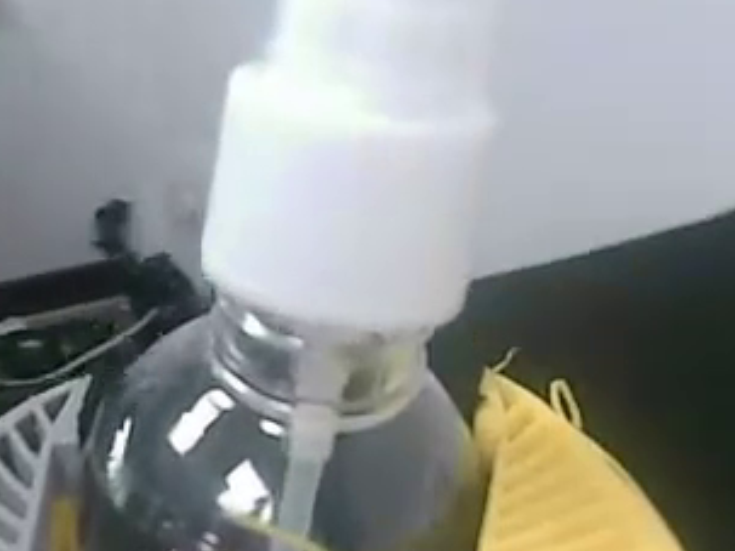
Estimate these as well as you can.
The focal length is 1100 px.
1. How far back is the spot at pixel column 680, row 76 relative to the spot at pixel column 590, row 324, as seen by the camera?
15.9 centimeters
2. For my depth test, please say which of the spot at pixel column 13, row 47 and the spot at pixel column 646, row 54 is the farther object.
The spot at pixel column 13, row 47
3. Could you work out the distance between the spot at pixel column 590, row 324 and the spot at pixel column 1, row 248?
131.3 centimeters
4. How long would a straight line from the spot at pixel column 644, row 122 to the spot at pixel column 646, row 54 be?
4.9 centimeters
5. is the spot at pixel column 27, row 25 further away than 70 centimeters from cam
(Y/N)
Y
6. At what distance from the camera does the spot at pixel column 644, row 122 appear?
80.7 centimeters
